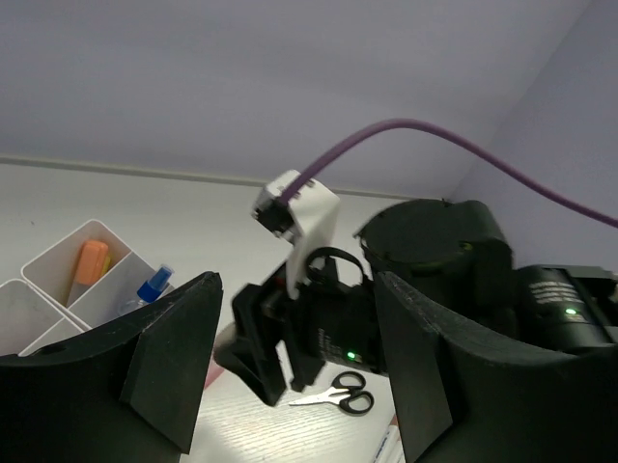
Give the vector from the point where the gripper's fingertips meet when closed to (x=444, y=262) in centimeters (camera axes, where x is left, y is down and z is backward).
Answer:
(-6.6, -0.5, -2.0)

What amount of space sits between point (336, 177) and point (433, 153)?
26.2 cm

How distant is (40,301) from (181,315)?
294 mm

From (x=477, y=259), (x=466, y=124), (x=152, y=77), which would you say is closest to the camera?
(x=477, y=259)

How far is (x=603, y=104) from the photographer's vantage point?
75.9 cm

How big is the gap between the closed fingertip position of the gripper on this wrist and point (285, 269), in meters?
0.108

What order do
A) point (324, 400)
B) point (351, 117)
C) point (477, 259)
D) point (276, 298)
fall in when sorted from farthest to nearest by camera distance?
point (351, 117)
point (324, 400)
point (276, 298)
point (477, 259)

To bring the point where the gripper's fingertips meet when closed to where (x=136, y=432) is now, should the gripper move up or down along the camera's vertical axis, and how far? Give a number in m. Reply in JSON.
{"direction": "down", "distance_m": 0.026}

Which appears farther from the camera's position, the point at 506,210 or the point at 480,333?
the point at 506,210

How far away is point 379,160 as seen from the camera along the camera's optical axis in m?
0.902

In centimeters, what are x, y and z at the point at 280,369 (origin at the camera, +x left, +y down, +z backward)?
(2.3, 9.7, -27.6)

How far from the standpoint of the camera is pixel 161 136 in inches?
26.85

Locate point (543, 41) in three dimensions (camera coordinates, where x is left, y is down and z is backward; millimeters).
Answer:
(-508, -429, -820)

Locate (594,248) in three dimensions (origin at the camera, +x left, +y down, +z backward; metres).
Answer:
(-0.582, 0.023, -0.769)

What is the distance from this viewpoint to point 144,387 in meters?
0.083

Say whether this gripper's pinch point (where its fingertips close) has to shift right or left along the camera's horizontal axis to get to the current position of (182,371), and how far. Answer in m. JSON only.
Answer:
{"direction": "left", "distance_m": 0.031}

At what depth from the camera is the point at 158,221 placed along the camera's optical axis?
0.606 metres

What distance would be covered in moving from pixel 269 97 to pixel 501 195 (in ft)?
2.087

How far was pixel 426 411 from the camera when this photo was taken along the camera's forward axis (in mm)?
86

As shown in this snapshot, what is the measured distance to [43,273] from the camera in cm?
34.9

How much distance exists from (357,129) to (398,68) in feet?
0.476

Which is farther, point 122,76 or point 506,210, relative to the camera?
point 506,210

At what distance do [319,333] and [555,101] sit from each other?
88.4 centimetres

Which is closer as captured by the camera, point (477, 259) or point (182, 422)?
point (182, 422)

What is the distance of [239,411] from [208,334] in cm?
35.0

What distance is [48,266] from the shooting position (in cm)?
35.2

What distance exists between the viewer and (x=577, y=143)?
0.800 meters
